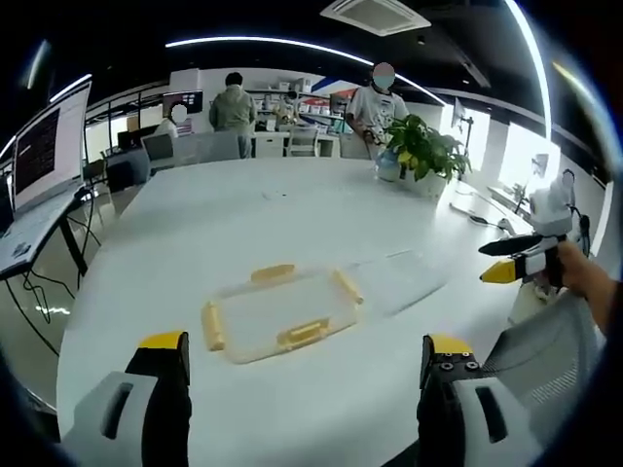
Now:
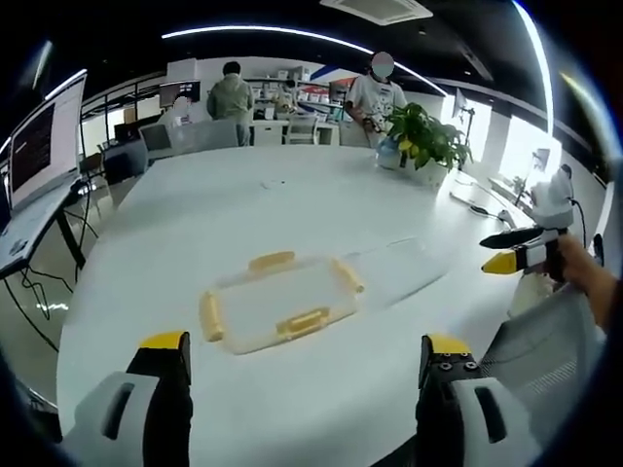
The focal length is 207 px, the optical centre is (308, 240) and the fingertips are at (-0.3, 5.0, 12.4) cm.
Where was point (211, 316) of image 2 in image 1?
[213, 326]
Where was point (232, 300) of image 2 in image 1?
[234, 310]
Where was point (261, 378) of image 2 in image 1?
[262, 387]
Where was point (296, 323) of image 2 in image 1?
[296, 334]
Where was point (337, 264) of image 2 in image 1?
[338, 275]
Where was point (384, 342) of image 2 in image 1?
[383, 352]
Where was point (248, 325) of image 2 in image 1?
[249, 335]
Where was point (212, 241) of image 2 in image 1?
[214, 252]
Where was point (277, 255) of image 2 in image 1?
[278, 267]
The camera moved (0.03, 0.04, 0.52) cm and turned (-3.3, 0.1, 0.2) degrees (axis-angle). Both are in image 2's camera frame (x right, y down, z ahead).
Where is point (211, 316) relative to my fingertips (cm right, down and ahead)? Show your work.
Match in image 1: (213, 326)
Lens distortion: too large to triangulate
Depth by eye: about 20.8 cm
Right of the camera: about -11.2 cm
Down from the camera: about 8.8 cm
Offset = (right, down, depth) - fingertips = (-11.2, 8.8, 20.8) - (-0.3, 5.0, 12.4) = (-10.9, 3.8, 8.4) cm
Between the fingers? no
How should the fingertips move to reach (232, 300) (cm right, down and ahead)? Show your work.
Match in image 1: (234, 310)
Lens distortion: small
Corrected for the turn = (234, 310) rotated by (3.3, -0.1, -0.2) degrees = (235, 297)
Parallax in x = 235 - 232 = 3 px, too small to triangulate
Depth by eye: about 24.1 cm
Right of the camera: about -9.6 cm
Down from the camera: about 7.6 cm
Offset = (right, down, depth) - fingertips = (-9.6, 7.6, 24.1) - (-0.3, 5.0, 12.4) = (-9.3, 2.6, 11.7) cm
Between the fingers? no
